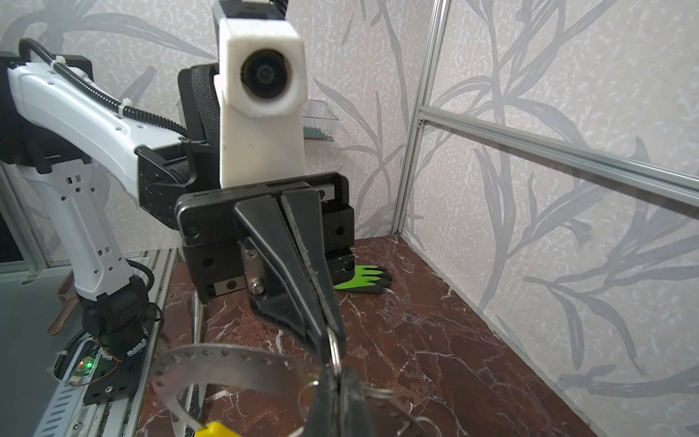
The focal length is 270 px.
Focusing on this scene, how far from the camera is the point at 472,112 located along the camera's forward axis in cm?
71.1

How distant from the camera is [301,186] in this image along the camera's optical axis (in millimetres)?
159

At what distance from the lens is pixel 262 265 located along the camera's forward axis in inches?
5.72

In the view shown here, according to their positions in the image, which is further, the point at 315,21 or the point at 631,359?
the point at 315,21

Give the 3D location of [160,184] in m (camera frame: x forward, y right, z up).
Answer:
(0.226, -0.161, 0.027)

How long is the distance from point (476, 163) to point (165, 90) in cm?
76.6

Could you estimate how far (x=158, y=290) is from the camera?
0.631 m

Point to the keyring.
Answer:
[335,352]

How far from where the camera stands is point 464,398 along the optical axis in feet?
1.652

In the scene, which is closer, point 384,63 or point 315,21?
point 315,21

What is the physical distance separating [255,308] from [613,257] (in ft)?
1.945

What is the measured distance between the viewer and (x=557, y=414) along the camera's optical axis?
19.71 inches

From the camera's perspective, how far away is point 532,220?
0.599 m

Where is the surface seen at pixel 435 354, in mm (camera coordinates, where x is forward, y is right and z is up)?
(575, 176, -263)

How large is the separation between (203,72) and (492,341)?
0.699 metres

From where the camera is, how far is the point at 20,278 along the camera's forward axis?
603 mm

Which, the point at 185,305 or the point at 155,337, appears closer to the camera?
the point at 155,337

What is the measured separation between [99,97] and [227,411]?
0.442 m
